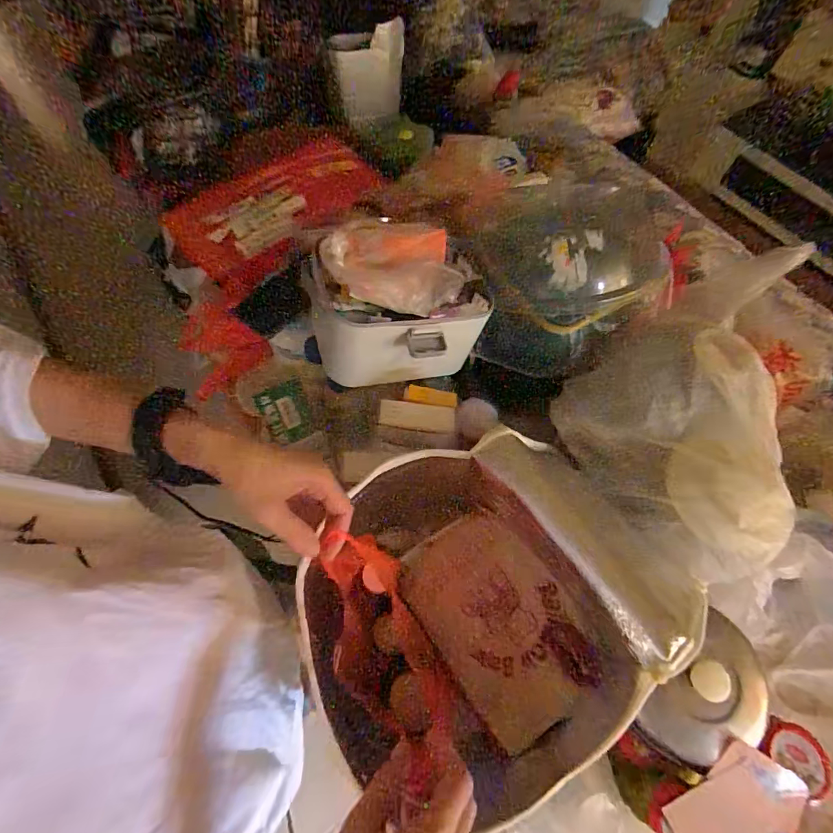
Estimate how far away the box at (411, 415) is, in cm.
58.9
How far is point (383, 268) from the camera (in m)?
0.446
